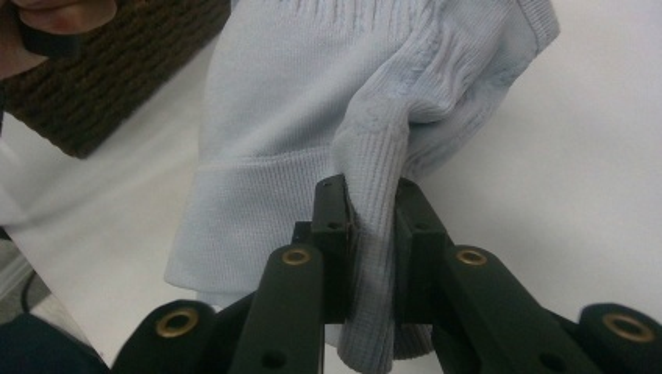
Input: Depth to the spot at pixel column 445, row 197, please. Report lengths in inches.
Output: 8.1 in
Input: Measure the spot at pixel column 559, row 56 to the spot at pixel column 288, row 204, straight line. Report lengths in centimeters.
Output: 23.4 cm
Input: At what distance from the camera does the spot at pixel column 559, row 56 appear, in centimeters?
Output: 23.8 cm
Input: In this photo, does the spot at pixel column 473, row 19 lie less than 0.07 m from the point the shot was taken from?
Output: no
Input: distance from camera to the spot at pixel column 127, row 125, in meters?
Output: 0.318 m
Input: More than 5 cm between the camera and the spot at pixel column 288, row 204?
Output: yes
